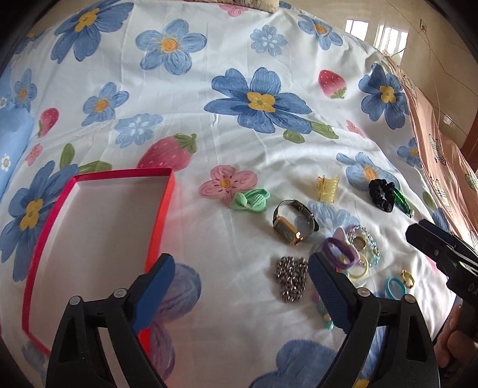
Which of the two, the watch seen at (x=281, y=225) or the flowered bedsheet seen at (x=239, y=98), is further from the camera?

The flowered bedsheet.

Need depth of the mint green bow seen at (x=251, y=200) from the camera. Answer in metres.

0.248 metres.

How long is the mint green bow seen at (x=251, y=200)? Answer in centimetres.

4.4 centimetres.

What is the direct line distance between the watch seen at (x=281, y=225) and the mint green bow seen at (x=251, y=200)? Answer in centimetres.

5.3 centimetres.

